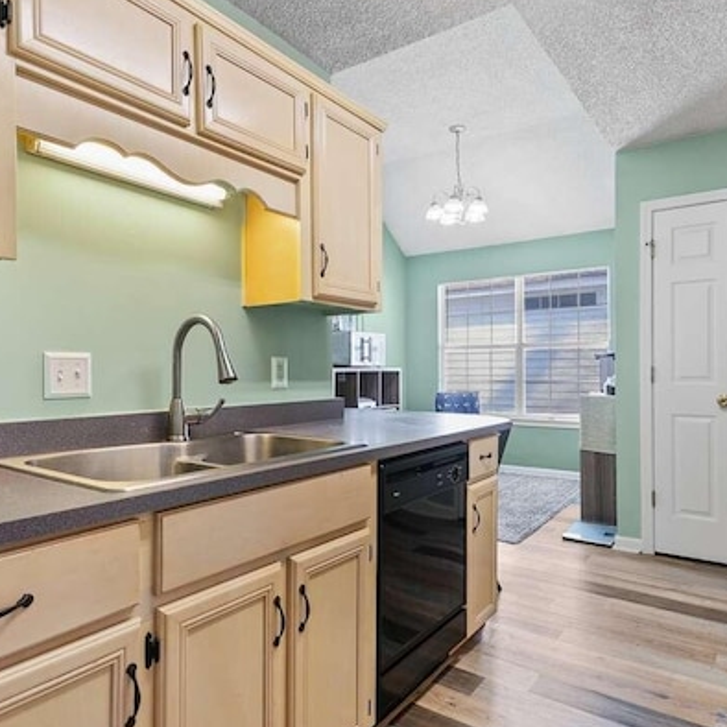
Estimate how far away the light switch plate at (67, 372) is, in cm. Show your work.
Edge pixels: (42, 375), (92, 375)
Actual size ≈ 13.8 cm
Size in pixels = 92 - 42 = 50 px
Focal length ≈ 550 px
Distance = focal length · actual size / size in pixels = 550 · 13.8 / 50 = 151.8 cm
